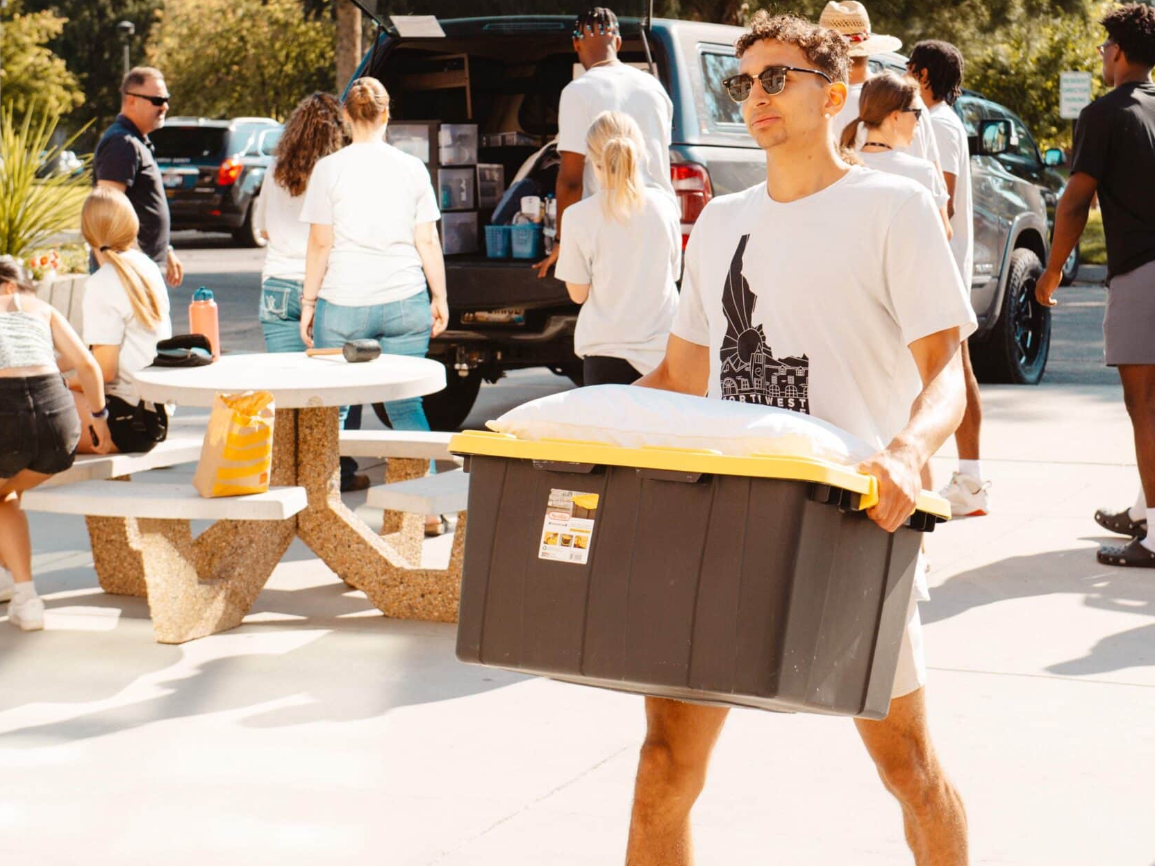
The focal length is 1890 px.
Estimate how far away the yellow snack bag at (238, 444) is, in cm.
575.4
